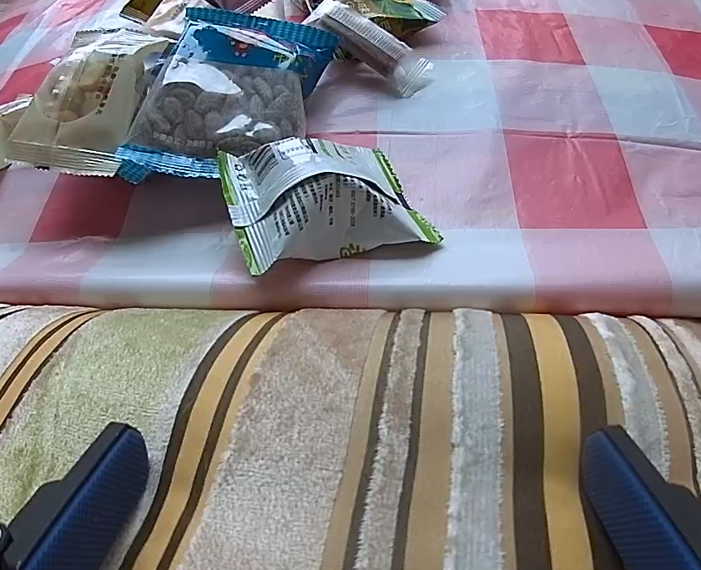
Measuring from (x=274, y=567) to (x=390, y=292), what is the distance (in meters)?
0.11

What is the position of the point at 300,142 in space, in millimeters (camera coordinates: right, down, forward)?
(-18, -53, 184)

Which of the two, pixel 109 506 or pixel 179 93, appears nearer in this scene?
pixel 109 506

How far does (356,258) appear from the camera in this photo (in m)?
0.19

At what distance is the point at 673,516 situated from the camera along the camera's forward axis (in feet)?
0.23

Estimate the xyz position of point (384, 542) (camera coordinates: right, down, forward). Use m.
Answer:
(0.006, 0.049, 0.090)

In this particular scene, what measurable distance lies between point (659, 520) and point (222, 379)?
0.339ft

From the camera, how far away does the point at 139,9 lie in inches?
11.52

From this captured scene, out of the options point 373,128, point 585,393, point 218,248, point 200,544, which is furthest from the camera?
point 373,128

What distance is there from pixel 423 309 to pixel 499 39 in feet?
0.57

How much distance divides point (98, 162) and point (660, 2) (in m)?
0.36

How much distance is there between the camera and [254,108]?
0.21 metres

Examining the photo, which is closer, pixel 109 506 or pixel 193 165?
pixel 109 506

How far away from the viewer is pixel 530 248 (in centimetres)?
18.4

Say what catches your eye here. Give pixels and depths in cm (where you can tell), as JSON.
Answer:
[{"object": "white-and-green pouch", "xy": [324, 204], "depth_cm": 17.5}, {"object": "red-and-white checked plastic cloth", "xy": [649, 95], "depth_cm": 22.4}, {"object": "blue-edged clear bag", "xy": [232, 95]}]

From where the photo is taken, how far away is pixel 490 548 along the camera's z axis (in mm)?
88

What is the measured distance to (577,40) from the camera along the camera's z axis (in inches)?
9.90

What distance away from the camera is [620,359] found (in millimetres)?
131
